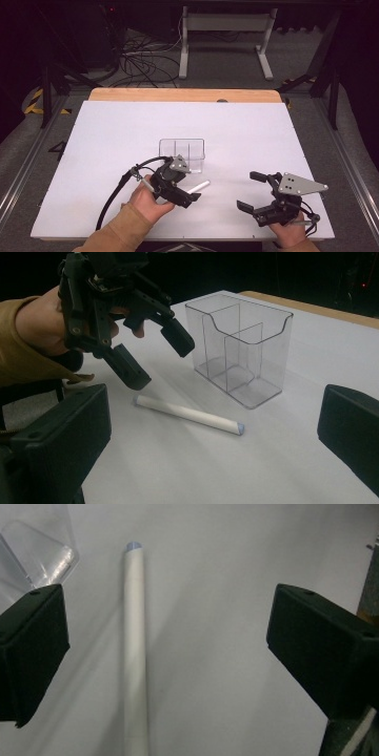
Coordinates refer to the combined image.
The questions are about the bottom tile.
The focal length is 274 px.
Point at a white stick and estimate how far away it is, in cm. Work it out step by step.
Position in the image: (134, 649)
Edges: (123, 651), (144, 651)
Apparent size = 144 − 123 = 21 px
True size ≈ 1.2 cm
Depth = focal length × true size ÷ apparent size = 274 × 1.2 ÷ 21 = 15.7 cm
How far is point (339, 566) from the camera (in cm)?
20.5
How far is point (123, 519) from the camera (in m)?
0.203
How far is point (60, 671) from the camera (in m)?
0.161
